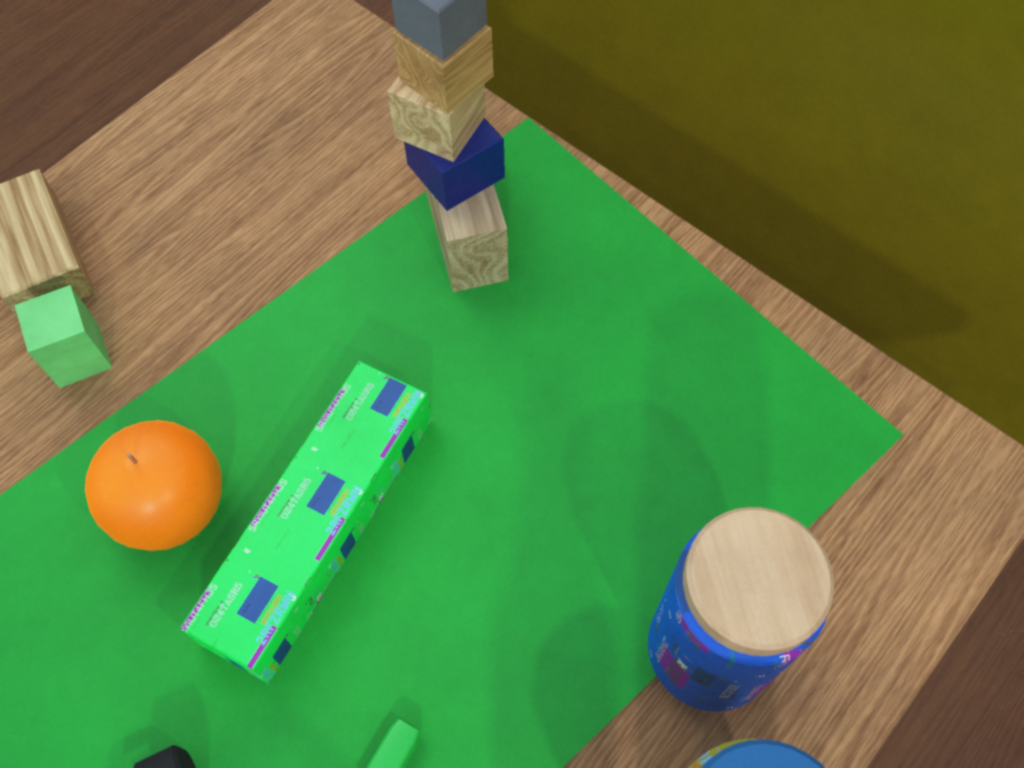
Need depth of the spot at (496, 15) from the camera.
1: 198.8 centimetres
2: 49.2 centimetres
3: 98.9 centimetres
3: 98.9 centimetres
camera to the box at (309, 522) longer than camera to the spot at (470, 276)?
1: Yes
2: No
2: No
Distance between the jar at (739, 608) and the box at (309, 522) please
1: 24.2 centimetres
2: 69.7 centimetres
3: 41.1 centimetres
4: 14.2 centimetres
1: 24.2 centimetres
In this photo, does the jar at (739, 608) lie less than 75 centimetres from the point the shot was taken from?
1: No
2: Yes
2: Yes
What's the depth to the block at (36, 243)?
1: 65.6 centimetres
2: 46.7 centimetres
3: 92.3 centimetres
1: 65.6 centimetres
Need depth of the spot at (44, 153) from the camera.
1: 329.4 centimetres
2: 165.1 centimetres
2: 165.1 centimetres
